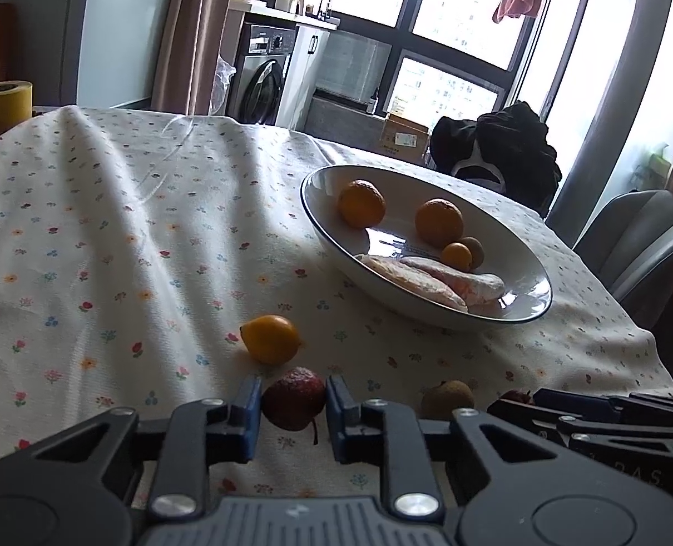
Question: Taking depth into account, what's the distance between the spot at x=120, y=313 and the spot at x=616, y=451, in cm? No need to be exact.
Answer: About 23 cm.

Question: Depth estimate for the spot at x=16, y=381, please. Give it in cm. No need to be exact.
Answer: About 14 cm.

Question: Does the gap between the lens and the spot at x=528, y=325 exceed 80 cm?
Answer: No.

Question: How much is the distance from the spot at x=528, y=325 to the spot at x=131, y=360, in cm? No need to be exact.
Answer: About 29 cm.

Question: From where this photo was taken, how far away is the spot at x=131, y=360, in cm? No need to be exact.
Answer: About 17 cm.

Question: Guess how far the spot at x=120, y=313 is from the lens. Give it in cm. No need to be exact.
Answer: About 19 cm.

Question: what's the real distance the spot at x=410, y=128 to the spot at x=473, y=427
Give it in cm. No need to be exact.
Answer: About 257 cm.

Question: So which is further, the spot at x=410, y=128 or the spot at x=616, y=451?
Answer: The spot at x=410, y=128.

